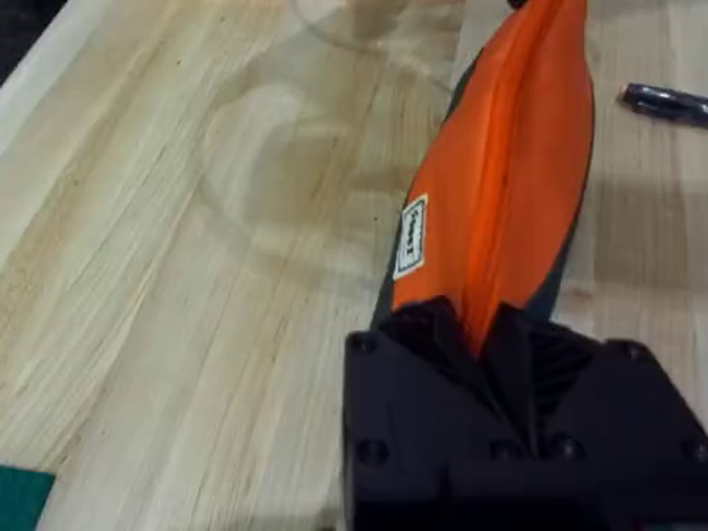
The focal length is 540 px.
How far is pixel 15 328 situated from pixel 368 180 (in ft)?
0.689

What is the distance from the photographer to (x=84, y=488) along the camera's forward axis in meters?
0.235

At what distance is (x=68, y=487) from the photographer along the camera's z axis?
23.6 centimetres

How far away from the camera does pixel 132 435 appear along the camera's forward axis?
0.247 meters

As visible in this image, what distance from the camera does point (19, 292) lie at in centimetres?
29.0

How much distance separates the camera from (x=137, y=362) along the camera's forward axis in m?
0.266

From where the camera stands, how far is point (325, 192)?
316mm

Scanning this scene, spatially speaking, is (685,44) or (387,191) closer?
(387,191)

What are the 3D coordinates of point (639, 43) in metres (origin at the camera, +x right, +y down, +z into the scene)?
(0.190, -0.148, 0.367)

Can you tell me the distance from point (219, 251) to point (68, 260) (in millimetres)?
87

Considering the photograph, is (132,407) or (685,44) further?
(685,44)

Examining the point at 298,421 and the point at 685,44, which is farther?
the point at 685,44

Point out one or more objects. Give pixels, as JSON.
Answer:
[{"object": "pouch", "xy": [506, 164]}]

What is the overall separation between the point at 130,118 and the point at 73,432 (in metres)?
0.209

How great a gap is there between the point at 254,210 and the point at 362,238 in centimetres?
6.6

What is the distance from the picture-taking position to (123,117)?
1.173 feet

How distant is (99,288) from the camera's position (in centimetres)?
28.9

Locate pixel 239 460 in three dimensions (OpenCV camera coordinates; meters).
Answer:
(-0.052, 0.088, 0.239)
